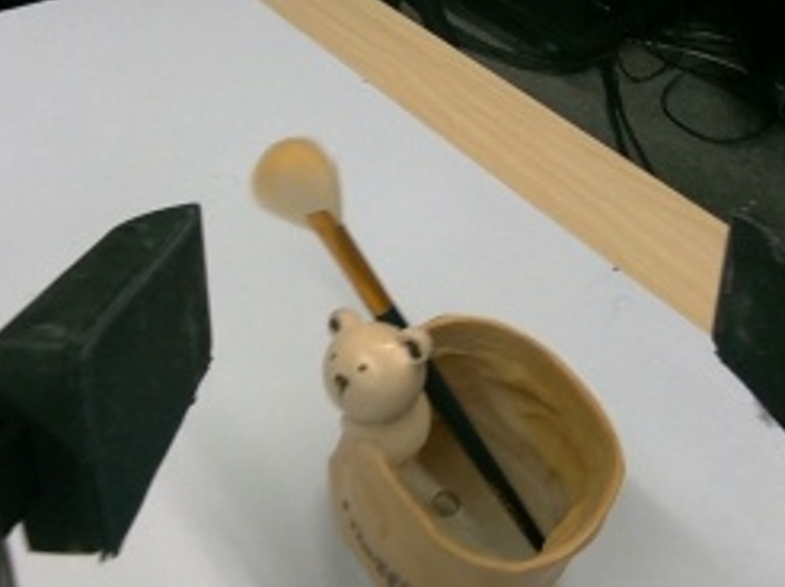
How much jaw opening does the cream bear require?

I'd say 0.025 m.

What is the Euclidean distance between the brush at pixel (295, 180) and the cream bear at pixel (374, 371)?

Around 0.053 m.

